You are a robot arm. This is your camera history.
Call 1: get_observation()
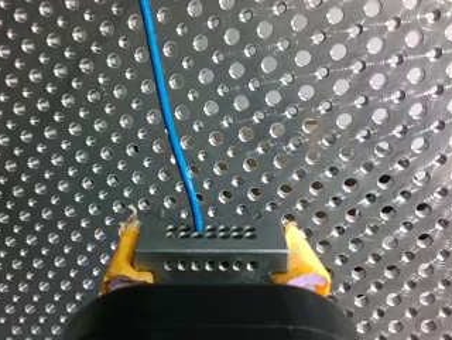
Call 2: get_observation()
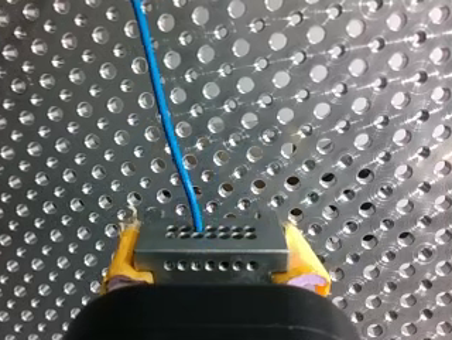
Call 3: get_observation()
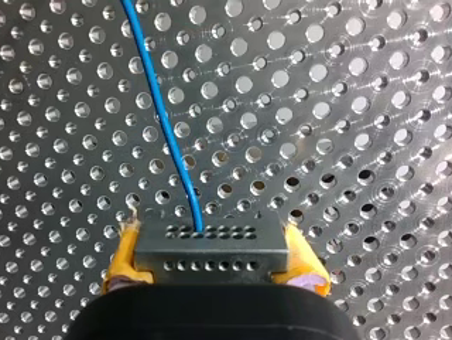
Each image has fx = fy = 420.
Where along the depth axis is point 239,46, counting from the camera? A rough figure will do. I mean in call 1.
Roughly 10in
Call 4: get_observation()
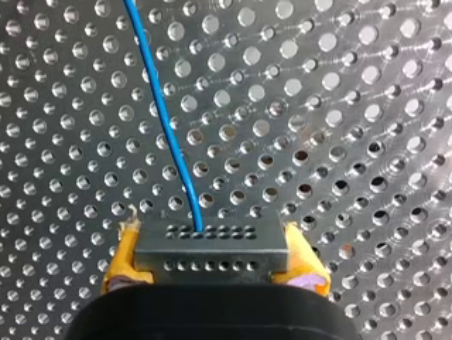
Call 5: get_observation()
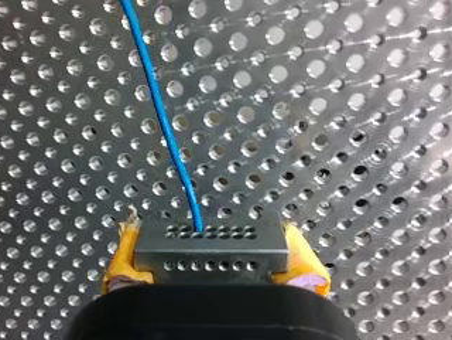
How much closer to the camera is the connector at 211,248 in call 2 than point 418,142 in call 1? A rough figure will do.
6in
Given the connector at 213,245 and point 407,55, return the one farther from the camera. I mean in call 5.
Point 407,55
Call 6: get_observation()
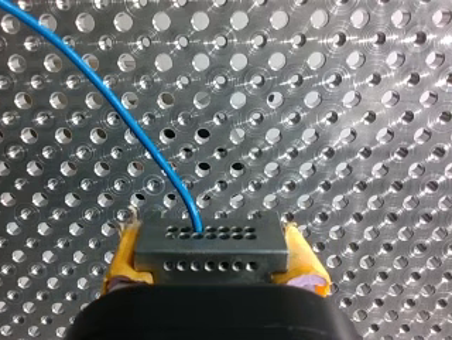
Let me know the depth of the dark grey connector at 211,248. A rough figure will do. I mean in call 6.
Roughly 4in
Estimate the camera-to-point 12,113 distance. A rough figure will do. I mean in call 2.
Roughly 10in
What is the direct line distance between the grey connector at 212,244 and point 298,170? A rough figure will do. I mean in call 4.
Roughly 6in
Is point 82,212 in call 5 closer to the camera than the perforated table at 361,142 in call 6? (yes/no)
No
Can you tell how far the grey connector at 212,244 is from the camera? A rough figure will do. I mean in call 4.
Roughly 5in
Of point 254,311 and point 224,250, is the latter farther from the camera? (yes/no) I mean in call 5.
Yes
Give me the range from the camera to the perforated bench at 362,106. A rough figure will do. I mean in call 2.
Roughly 9in
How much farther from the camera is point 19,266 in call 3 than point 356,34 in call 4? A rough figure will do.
3in
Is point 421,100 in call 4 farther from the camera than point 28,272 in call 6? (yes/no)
No
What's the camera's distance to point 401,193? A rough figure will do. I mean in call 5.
Roughly 10in
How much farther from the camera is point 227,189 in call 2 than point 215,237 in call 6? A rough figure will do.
6in
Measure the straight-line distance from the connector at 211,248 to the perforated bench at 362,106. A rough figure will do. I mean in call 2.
Roughly 6in
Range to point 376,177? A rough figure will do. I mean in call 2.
Roughly 10in
